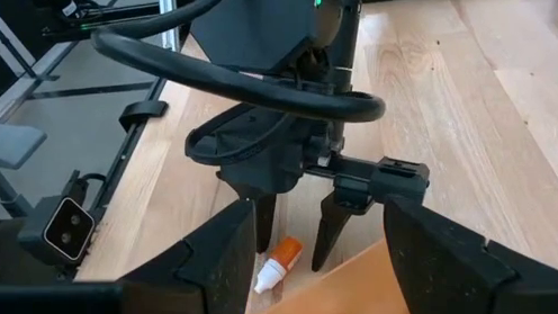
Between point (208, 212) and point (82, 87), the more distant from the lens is point (82, 87).
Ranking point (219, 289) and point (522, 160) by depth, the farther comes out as point (522, 160).
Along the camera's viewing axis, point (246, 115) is 22.3 cm out.
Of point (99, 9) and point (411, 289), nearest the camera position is point (411, 289).
